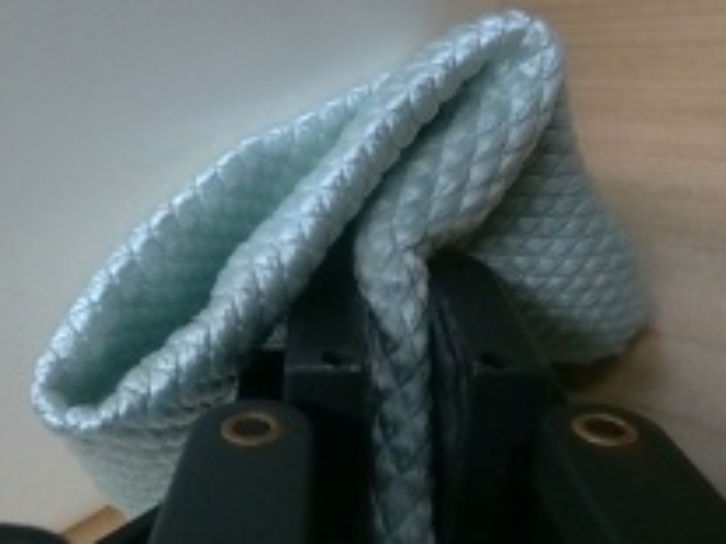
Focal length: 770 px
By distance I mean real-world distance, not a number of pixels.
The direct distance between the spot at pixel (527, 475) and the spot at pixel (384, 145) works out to 0.041 m.
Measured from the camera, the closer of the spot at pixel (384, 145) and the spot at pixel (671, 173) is the spot at pixel (384, 145).
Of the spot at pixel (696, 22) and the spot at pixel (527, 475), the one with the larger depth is the spot at pixel (696, 22).
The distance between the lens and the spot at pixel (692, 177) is 0.139 m.
